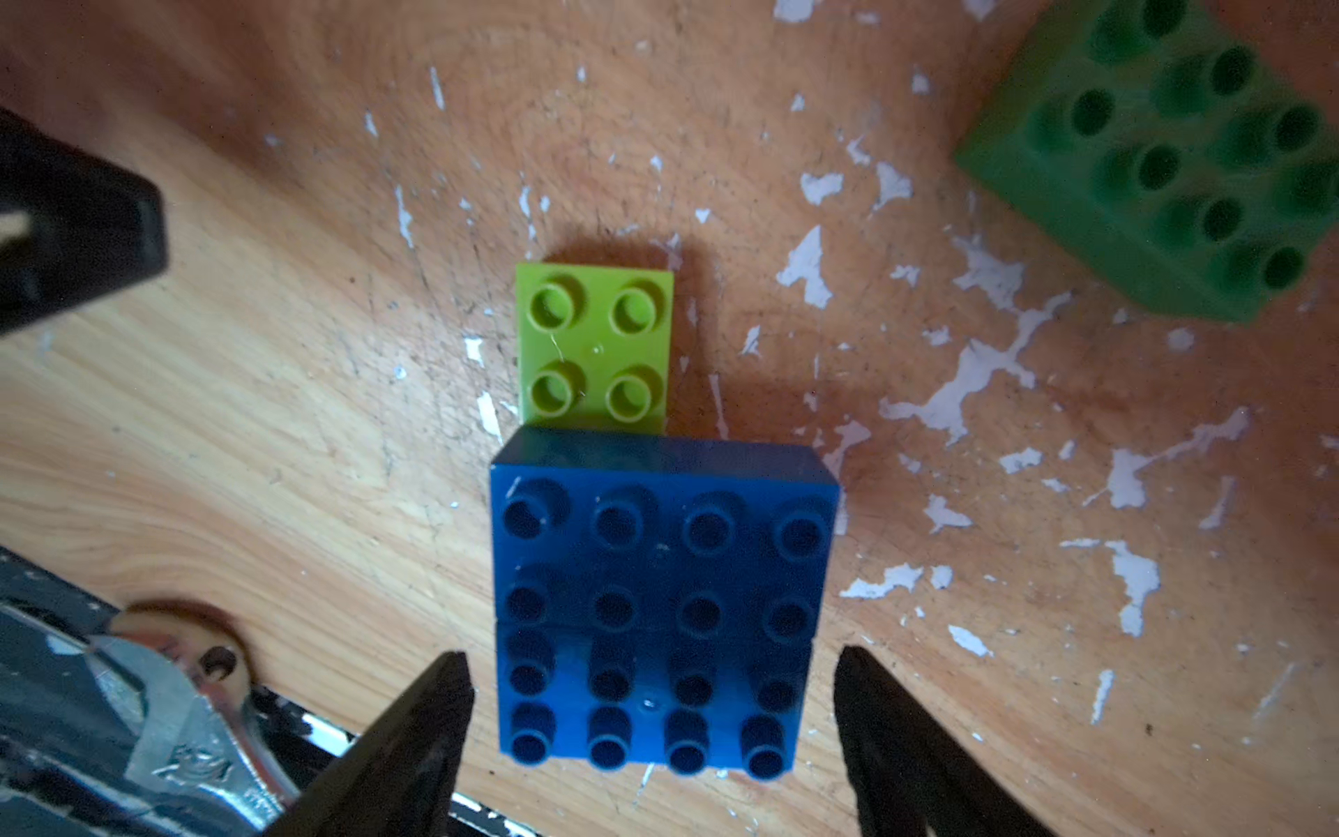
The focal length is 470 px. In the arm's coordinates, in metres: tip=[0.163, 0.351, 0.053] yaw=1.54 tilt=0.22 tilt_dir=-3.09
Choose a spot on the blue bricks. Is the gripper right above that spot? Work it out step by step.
Blue bricks: pixel (662, 602)
Spot straight below the gripper: (660, 659)
Offset right in the image ≈ 0.000 m
Offset up in the image ≈ 0.013 m
Image right, in the arm's axes = (cos(yaw), sin(yaw)) = (cos(1.54), sin(1.54)) = (0.031, 1.000)
Image up, in the arm's axes = (-sin(yaw), cos(yaw)) = (-1.000, 0.031)
Move = offset right * image right + offset up * image up = 0.000 * (0.031, 1.000) + 0.013 * (-1.000, 0.031) = (-0.013, 0.000) m
Target = tip + move = (0.163, 0.351) + (-0.013, 0.000) = (0.150, 0.351) m
Length of the move = sqrt((-0.013)^2 + 0.000^2) = 0.013 m
Lined up (within 0.02 m)? 0.013 < 0.02, so yes
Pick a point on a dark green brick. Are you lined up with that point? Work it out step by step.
Dark green brick: pixel (1173, 153)
Spot straight below the gripper: (660, 659)
Offset right in the image ≈ 0.092 m
Offset up in the image ≈ 0.095 m
Image right, in the arm's axes = (cos(yaw), sin(yaw)) = (cos(1.54), sin(1.54)) = (0.031, 1.000)
Image up, in the arm's axes = (-sin(yaw), cos(yaw)) = (-1.000, 0.031)
Move = offset right * image right + offset up * image up = 0.092 * (0.031, 1.000) + 0.095 * (-1.000, 0.031) = (-0.092, 0.095) m
Target = tip + move = (0.163, 0.351) + (-0.092, 0.095) = (0.071, 0.446) m
Length of the move = sqrt((-0.092)^2 + 0.095^2) = 0.132 m
Lined up (within 0.02 m)? 0.132 >= 0.02, so no
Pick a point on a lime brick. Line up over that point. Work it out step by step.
Lime brick: pixel (595, 340)
Spot straight below the gripper: (660, 659)
Offset right in the image ≈ -0.015 m
Offset up in the image ≈ 0.062 m
Image right, in the arm's axes = (cos(yaw), sin(yaw)) = (cos(1.54), sin(1.54)) = (0.031, 1.000)
Image up, in the arm's axes = (-sin(yaw), cos(yaw)) = (-1.000, 0.031)
Move = offset right * image right + offset up * image up = -0.015 * (0.031, 1.000) + 0.062 * (-1.000, 0.031) = (-0.062, -0.013) m
Target = tip + move = (0.163, 0.351) + (-0.062, -0.013) = (0.101, 0.338) m
Length of the move = sqrt((-0.062)^2 + (-0.013)^2) = 0.063 m
Lined up before the move (within 0.02 m)? 0.063 >= 0.02, so no
